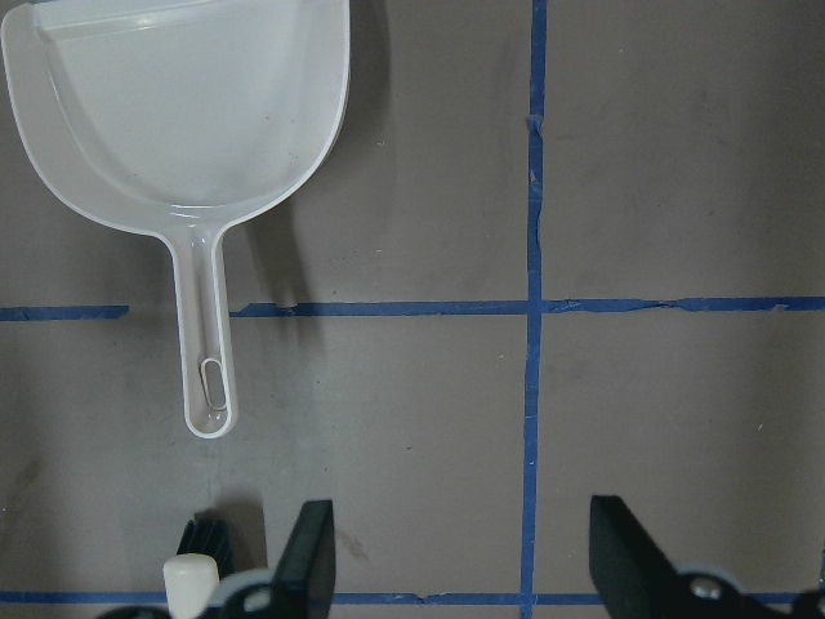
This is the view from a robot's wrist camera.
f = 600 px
From the end effector fingertips to the dustpan handle it is 25.0cm.
